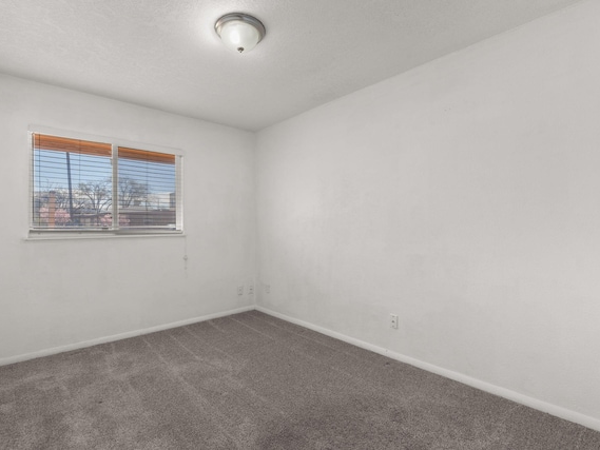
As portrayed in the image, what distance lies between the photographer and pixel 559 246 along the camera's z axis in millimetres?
2091

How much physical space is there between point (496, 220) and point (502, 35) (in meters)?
1.30

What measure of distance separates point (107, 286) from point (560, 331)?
151 inches

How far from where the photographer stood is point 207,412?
207 centimetres

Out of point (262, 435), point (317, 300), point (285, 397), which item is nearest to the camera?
point (262, 435)

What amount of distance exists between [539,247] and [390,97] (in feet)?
5.58

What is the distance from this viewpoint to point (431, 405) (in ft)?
7.19

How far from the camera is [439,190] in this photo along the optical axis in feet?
8.65

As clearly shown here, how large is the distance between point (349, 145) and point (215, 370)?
8.03 feet

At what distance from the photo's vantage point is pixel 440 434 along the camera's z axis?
1.89 metres

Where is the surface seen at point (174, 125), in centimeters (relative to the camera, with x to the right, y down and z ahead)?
(-149, -117, 375)

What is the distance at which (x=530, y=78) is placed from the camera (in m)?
2.19

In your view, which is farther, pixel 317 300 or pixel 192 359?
pixel 317 300

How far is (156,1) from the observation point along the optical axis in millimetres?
1877

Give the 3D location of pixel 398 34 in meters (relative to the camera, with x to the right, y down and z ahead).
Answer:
(0.69, -1.35, 2.29)

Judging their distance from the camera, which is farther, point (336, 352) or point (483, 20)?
point (336, 352)

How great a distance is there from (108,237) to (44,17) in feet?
6.50

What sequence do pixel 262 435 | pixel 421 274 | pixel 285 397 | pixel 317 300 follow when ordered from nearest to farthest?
pixel 262 435 → pixel 285 397 → pixel 421 274 → pixel 317 300

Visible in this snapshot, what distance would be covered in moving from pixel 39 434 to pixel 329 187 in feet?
9.84

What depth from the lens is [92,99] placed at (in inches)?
124

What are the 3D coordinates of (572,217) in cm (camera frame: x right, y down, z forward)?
(167, -5, 204)

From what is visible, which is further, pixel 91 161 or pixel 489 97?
pixel 91 161

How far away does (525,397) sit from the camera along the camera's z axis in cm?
220
